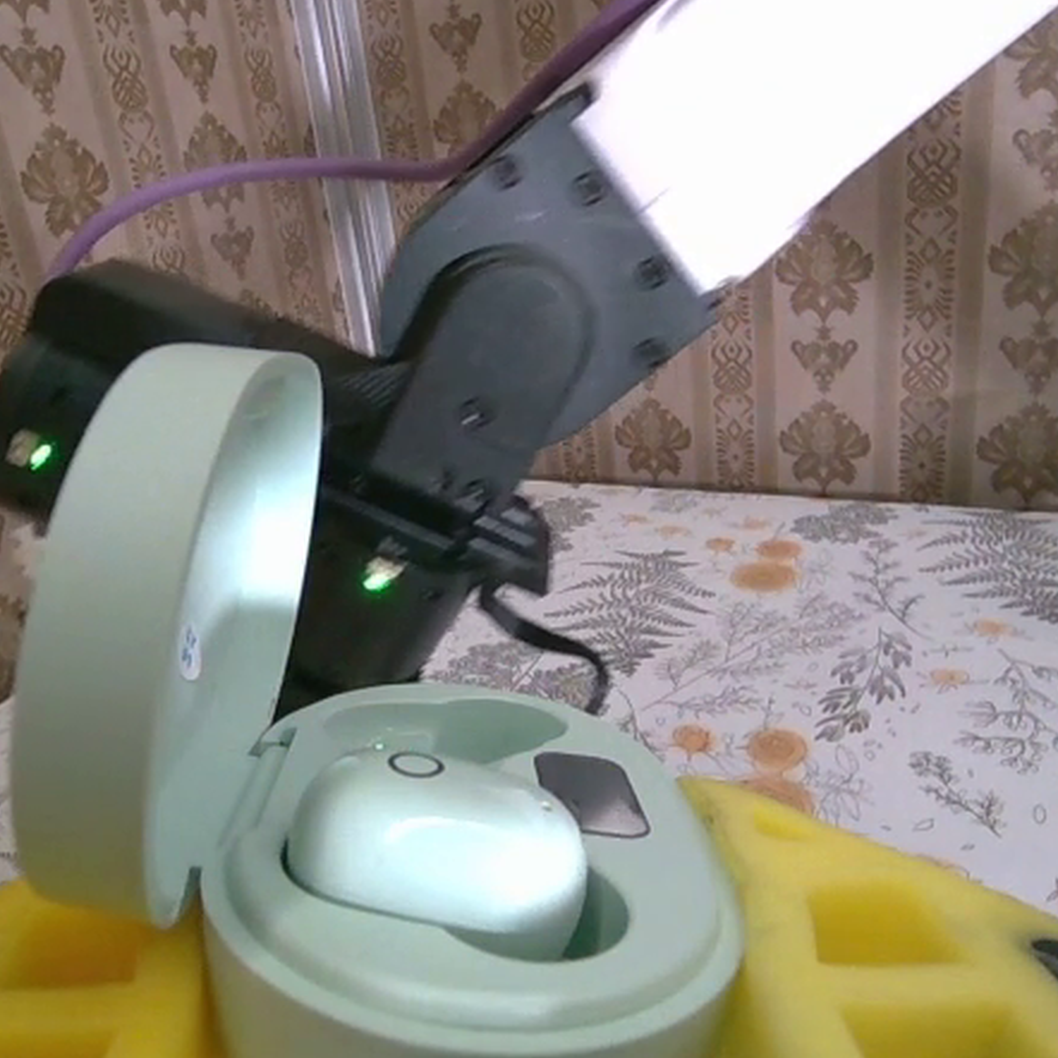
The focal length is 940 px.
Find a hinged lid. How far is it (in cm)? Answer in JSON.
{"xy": [163, 616], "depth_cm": 5.1}
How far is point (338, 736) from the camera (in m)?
0.087
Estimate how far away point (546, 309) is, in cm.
18.9
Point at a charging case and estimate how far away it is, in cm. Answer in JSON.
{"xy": [156, 779], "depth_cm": 5.4}
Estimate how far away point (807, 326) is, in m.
0.702
